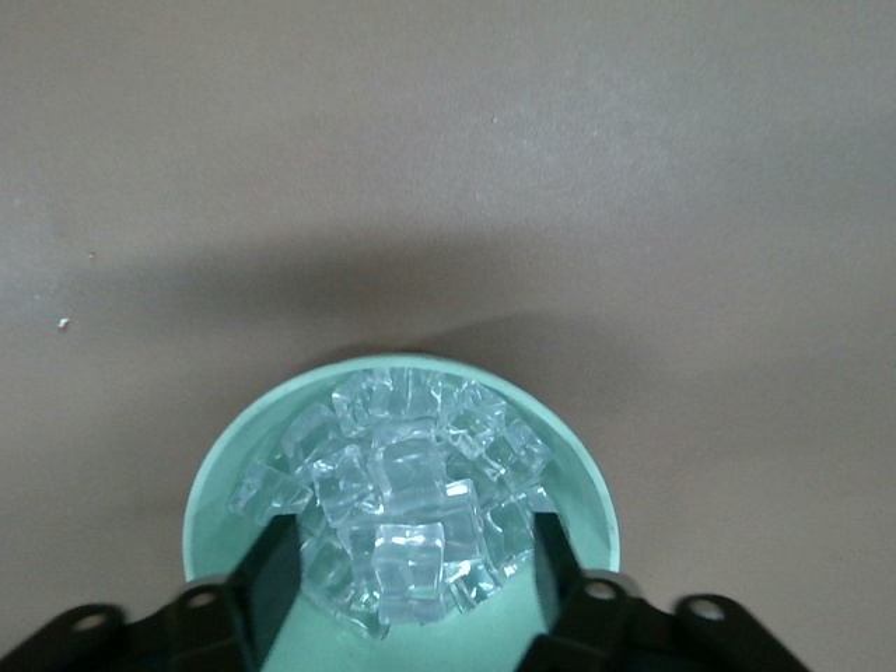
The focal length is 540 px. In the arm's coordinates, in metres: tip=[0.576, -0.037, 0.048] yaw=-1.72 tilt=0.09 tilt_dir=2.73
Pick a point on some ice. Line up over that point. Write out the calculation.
Ice: pixel (398, 510)
Going straight down, the gripper lands at: (421, 492)
Gap right in the image ≈ -0.008 m
Gap up in the image ≈ -0.007 m
Image right, in the arm's axes = (cos(yaw), sin(yaw)) = (cos(-1.72), sin(-1.72)) = (-0.149, -0.989)
Image up, in the arm's axes = (-sin(yaw), cos(yaw)) = (0.989, -0.149)
Move = gap right × image right + gap up × image up = -0.008 × (-0.149, -0.989) + (-0.007) × (0.989, -0.149) = (-0.006, 0.009) m
Target = tip + move = (0.576, -0.037) + (-0.006, 0.009) = (0.570, -0.028) m
Length of the move = √((-0.006)² + 0.009²) = 0.011 m
Lined up to begin with (within 0.02 m)? 0.011 < 0.02, so yes
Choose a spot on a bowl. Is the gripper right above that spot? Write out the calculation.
Bowl: pixel (224, 492)
Going straight down, the gripper lands at: (421, 492)
Gap right in the image ≈ -0.062 m
Gap up in the image ≈ 0.009 m
Image right, in the arm's axes = (cos(yaw), sin(yaw)) = (cos(-1.72), sin(-1.72)) = (-0.149, -0.989)
Image up, in the arm's axes = (-sin(yaw), cos(yaw)) = (0.989, -0.149)
Move = gap right × image right + gap up × image up = -0.062 × (-0.149, -0.989) + 0.009 × (0.989, -0.149) = (0.018, 0.060) m
Target = tip + move = (0.576, -0.037) + (0.018, 0.060) = (0.594, 0.023) m
Length of the move = √(0.018² + 0.060²) = 0.063 m
Lined up (within 0.02 m)? 0.063 ≥ 0.02, so no
